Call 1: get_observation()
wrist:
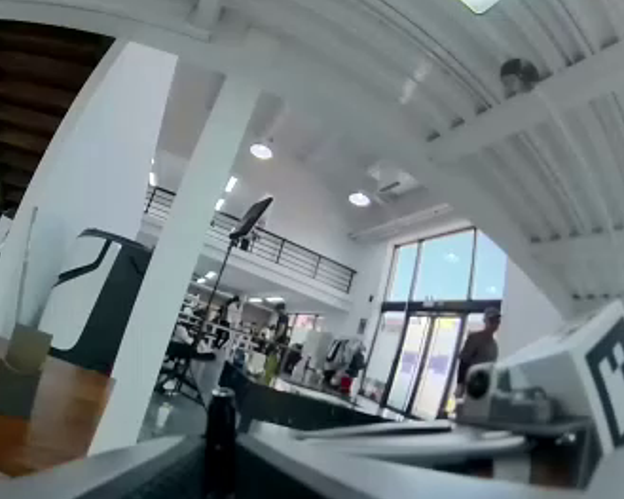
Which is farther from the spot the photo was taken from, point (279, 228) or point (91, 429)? point (279, 228)
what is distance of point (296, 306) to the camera approx. 8.04 meters
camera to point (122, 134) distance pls approx. 2.15 meters
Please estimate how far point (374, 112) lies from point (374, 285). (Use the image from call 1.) approx. 6.67 meters
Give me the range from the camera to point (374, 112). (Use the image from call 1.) approx. 2.14 meters
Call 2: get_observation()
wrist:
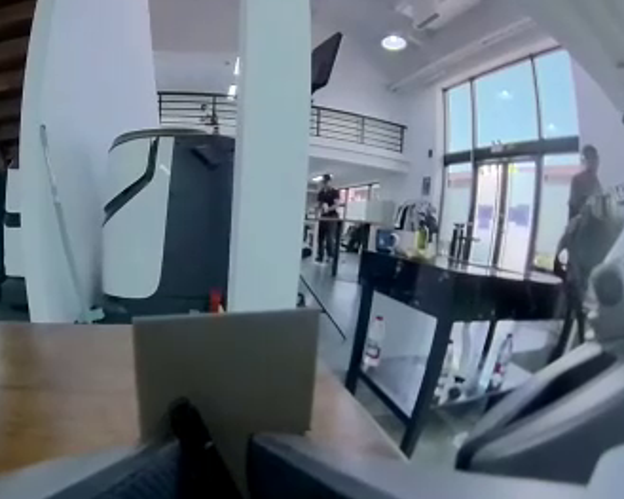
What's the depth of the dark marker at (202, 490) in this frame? approx. 0.08 meters
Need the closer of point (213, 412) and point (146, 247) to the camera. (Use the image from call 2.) point (213, 412)
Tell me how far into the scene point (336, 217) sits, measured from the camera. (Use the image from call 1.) approx. 8.44 meters
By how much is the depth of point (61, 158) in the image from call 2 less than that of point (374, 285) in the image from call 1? 7.47 meters
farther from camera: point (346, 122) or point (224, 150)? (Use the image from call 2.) point (346, 122)
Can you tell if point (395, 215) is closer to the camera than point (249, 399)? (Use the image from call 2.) no
